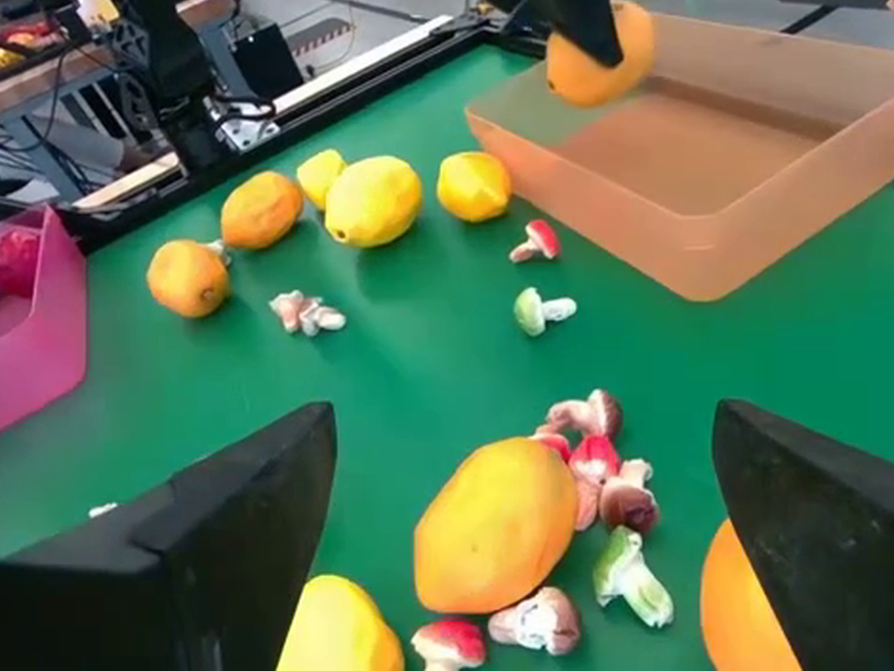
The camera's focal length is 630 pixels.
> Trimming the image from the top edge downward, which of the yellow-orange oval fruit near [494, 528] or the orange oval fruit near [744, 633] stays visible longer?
The orange oval fruit
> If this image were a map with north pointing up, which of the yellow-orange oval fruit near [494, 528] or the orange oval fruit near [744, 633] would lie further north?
The yellow-orange oval fruit
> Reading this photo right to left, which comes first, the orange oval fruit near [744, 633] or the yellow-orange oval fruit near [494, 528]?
The orange oval fruit
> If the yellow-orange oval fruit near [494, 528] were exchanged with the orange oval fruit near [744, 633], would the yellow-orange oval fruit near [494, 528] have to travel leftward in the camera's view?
No
